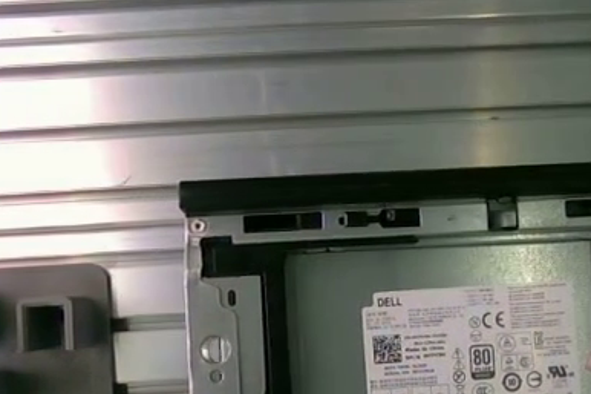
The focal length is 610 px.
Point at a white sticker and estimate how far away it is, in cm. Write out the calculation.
Position in the image: (473, 345)
Opposite edges: (364, 353), (577, 339)
Size in the image = √((577 - 364)² + (353 - 339)²) = 213 px
Physical size ≈ 7.7 cm
Distance = focal length · physical size / size in the image = 610 · 7.7 / 213 = 22.1 cm
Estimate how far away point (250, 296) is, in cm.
20.3
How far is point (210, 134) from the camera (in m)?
0.376
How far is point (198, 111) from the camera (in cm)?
37.6
